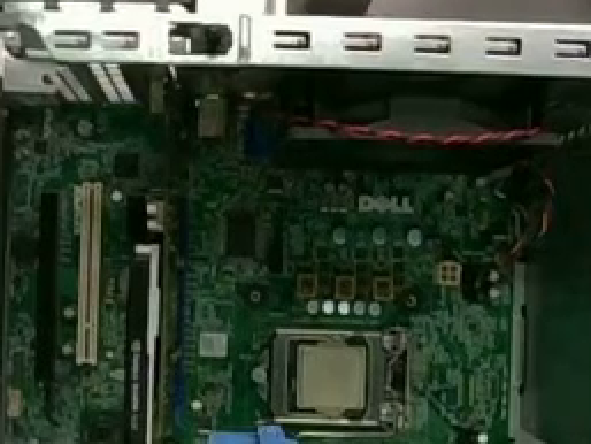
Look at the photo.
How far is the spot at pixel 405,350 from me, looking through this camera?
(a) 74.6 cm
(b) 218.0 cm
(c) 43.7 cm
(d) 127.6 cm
c
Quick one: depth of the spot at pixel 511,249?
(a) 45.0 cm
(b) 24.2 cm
a
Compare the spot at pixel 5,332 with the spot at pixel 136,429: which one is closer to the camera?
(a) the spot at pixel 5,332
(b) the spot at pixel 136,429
b
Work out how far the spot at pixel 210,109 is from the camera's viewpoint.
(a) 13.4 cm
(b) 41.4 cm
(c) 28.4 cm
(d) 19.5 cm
b
